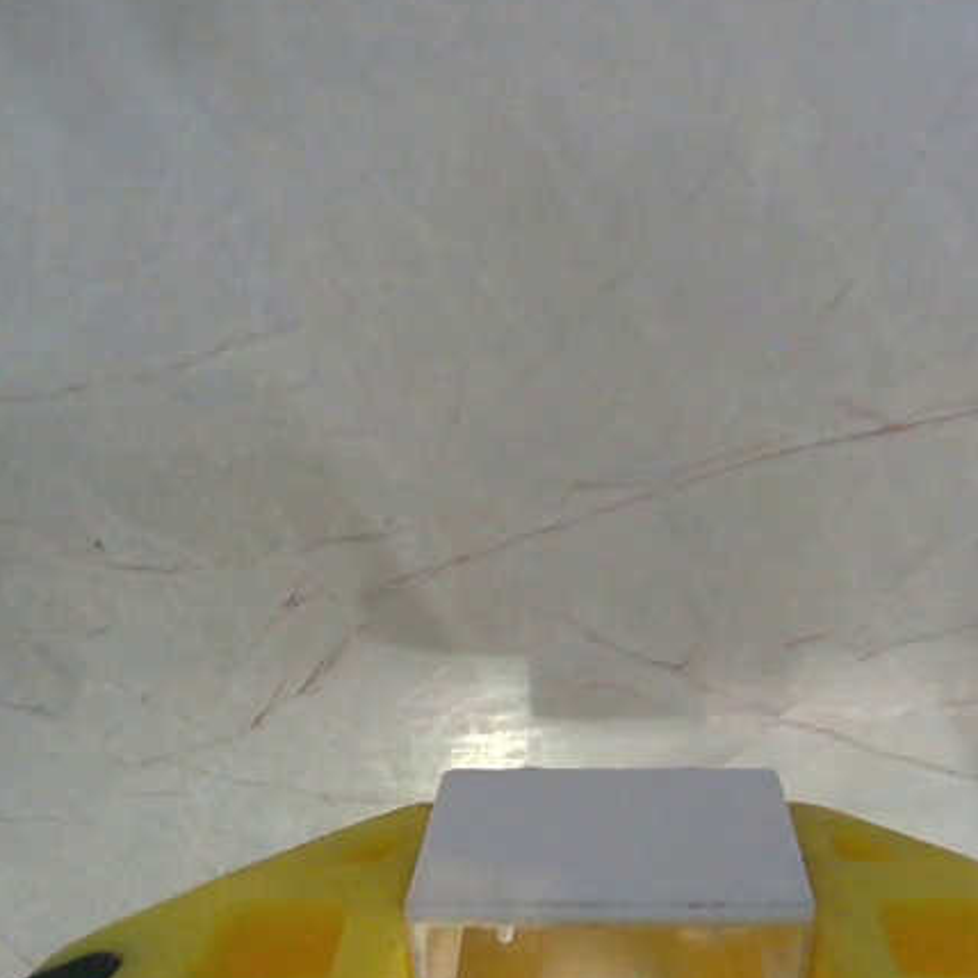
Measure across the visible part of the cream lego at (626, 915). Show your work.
True size ≈ 3.1 cm
Opposite edges: (409, 915), (812, 915)
Apparent size = 812 − 409 = 403 px
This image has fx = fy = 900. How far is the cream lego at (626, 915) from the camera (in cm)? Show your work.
Depth = focal length × true size ÷ apparent size = 900 × 3.1 ÷ 403 = 6.9 cm
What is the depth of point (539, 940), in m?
0.074
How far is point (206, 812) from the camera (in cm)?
12.3
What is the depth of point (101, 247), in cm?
10.1
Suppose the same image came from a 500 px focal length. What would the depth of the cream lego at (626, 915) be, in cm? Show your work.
Depth = focal length × true size ÷ apparent size = 500 × 3.1 ÷ 403 = 3.8 cm
